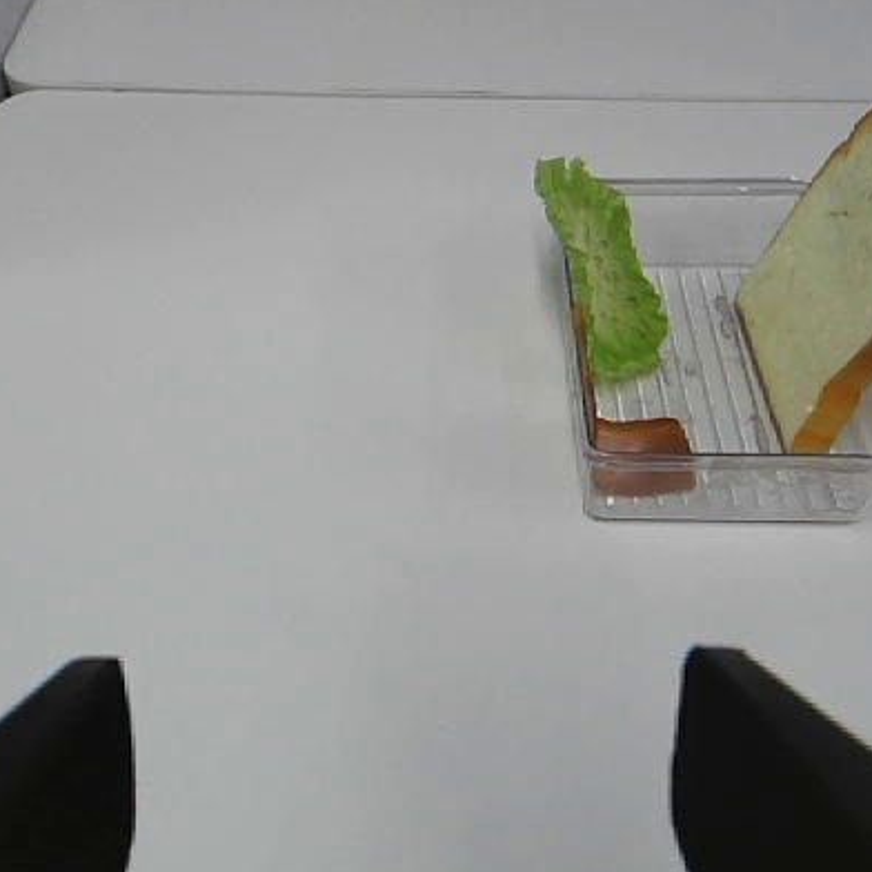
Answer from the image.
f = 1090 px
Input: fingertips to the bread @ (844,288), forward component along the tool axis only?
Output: Around 364 mm
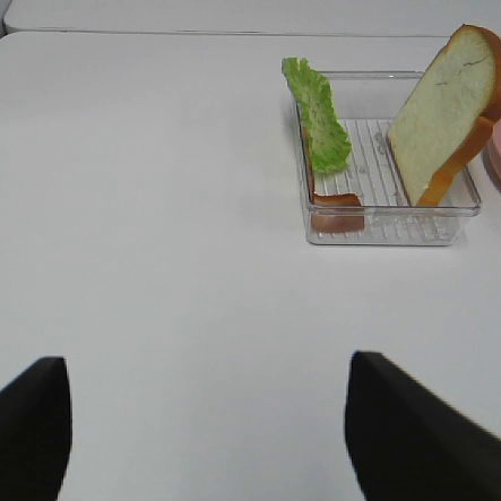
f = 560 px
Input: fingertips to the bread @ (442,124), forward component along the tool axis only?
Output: Around 365 mm
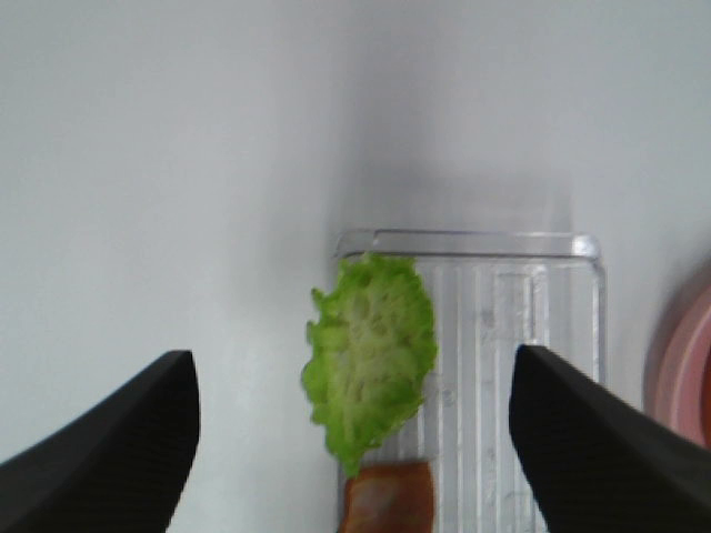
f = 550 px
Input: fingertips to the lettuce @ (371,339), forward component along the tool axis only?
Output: Around 145 mm
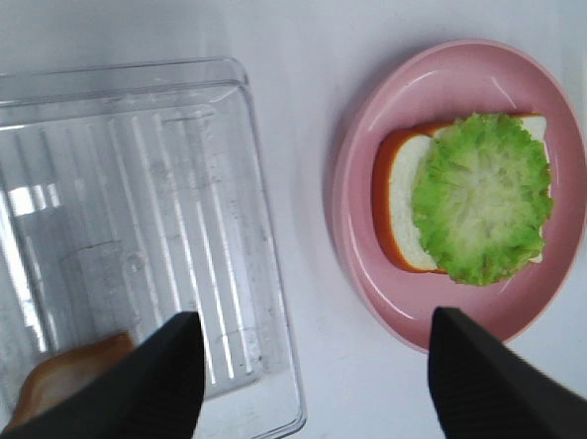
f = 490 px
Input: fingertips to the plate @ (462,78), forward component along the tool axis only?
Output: Around 241 mm
